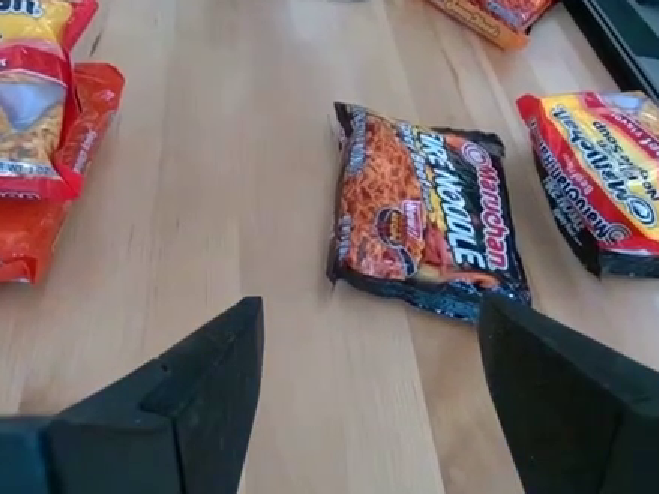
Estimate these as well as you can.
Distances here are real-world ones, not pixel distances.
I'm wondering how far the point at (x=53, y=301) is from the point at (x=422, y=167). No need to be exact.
It comes to 21 cm.
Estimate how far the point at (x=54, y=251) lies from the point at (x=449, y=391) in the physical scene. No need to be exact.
Best guess: 21 cm.
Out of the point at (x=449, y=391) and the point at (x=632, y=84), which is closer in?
It's the point at (x=449, y=391).
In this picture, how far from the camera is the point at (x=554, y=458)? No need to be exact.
The camera is 8 cm from the point at (x=554, y=458).
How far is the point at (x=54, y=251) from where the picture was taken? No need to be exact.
About 24 cm from the camera.
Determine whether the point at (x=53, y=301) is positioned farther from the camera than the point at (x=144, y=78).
no
